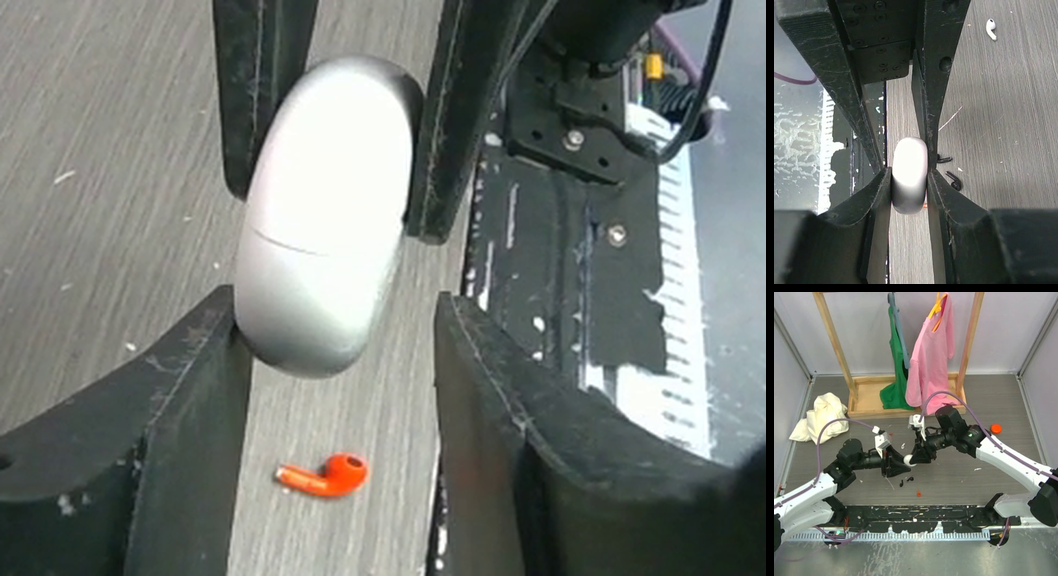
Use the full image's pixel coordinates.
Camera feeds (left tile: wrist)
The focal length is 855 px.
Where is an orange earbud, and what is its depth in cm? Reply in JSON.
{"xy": [321, 476], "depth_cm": 31.5}
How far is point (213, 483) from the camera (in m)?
0.107
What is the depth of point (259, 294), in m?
0.111
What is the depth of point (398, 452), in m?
0.331
